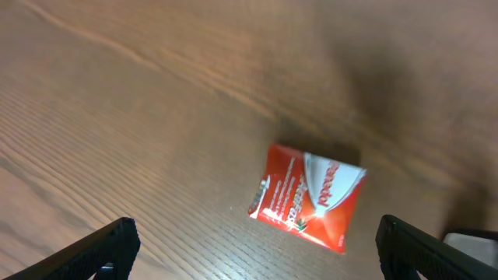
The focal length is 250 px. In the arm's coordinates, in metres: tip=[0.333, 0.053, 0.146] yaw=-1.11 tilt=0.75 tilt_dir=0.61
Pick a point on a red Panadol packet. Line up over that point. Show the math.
Red Panadol packet: pixel (305, 199)
Where the gripper would land: (268, 221)
Error right in the picture ~ 0.031 m
Error up in the picture ~ 0.017 m
Picture right, in the arm's axes = (cos(yaw), sin(yaw)) = (cos(-1.11), sin(-1.11)) = (0.445, -0.896)
Picture up, in the arm's axes = (-sin(yaw), cos(yaw)) = (0.896, 0.445)
Move = error right * picture right + error up * picture up = 0.031 * (0.445, -0.896) + 0.017 * (0.896, 0.445) = (0.029, -0.020) m
Target = tip + move = (0.333, 0.053) + (0.029, -0.020) = (0.362, 0.033) m
Distance to move = sqrt(0.029**2 + (-0.020)**2) = 0.035 m
Lined up before the move (within 0.02 m)? 0.035 >= 0.02, so no
